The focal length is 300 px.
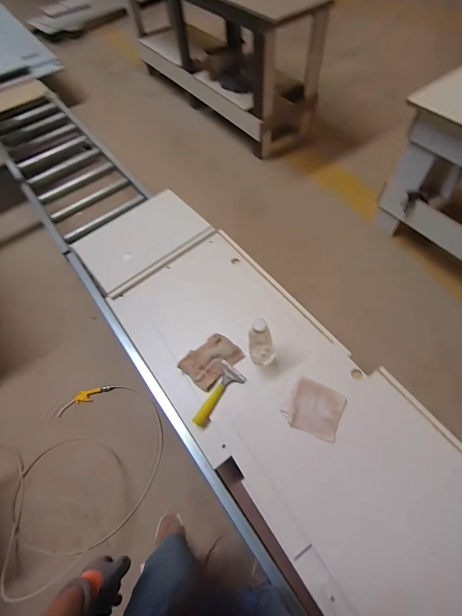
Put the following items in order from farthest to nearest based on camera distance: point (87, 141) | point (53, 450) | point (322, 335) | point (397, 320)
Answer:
point (87, 141), point (397, 320), point (53, 450), point (322, 335)

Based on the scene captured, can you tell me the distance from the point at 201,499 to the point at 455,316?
1.623 meters

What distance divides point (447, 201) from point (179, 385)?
2119 mm

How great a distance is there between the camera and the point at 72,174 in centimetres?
206.8

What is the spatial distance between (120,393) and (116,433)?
0.181m

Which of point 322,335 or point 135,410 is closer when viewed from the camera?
point 322,335

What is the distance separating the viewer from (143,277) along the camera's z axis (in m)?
1.245

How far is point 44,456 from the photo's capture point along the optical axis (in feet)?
4.445

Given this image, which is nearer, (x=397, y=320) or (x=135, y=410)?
(x=135, y=410)

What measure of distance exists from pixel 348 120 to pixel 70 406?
264.3 centimetres

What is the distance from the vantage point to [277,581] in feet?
2.866

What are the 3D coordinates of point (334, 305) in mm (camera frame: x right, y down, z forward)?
(743, -15, 2151)

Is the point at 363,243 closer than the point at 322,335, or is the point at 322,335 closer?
the point at 322,335

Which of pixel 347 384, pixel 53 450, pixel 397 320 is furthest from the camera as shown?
pixel 397 320

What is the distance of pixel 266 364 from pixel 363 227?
1525 millimetres

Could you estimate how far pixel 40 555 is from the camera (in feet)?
3.884

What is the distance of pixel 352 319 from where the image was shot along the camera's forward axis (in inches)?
81.72

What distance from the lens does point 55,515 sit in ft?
4.140

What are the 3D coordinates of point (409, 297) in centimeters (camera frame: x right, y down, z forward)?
(111.9, -6.5, 188.3)

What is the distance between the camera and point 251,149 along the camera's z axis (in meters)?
2.410

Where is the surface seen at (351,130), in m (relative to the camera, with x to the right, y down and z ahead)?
(0.913, -1.345, 2.276)

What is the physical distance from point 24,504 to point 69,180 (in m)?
1.828

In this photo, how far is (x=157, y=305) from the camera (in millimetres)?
1211
